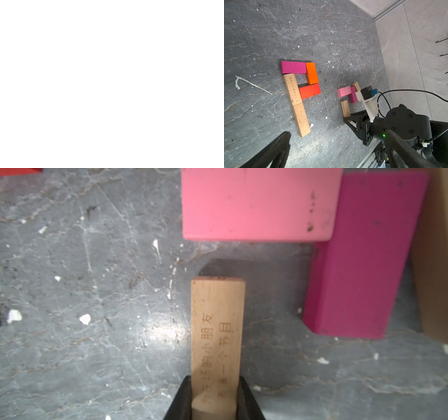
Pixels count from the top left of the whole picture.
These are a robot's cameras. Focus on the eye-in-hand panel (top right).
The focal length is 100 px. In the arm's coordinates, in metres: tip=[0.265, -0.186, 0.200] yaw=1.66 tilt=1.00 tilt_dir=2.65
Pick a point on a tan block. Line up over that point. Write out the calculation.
Tan block: pixel (357, 86)
Spot straight below the gripper: (286, 125)
Error right in the image: about 0.255 m
Error up in the image: about 0.133 m
Image right, in the arm's axes = (cos(yaw), sin(yaw)) = (cos(1.66), sin(1.66)) = (-0.089, 0.996)
Image up, in the arm's axes = (-sin(yaw), cos(yaw)) = (-0.996, -0.089)
Move = error right * image right + error up * image up = 0.255 * (-0.089, 0.996) + 0.133 * (-0.996, -0.089) = (-0.155, 0.242) m
Target = tip + move = (0.265, -0.186) + (-0.155, 0.242) = (0.110, 0.056) m
Distance to move = sqrt((-0.155)^2 + 0.242^2) = 0.287 m
Already lined up (within 0.02 m)? 0.287 >= 0.02, so no
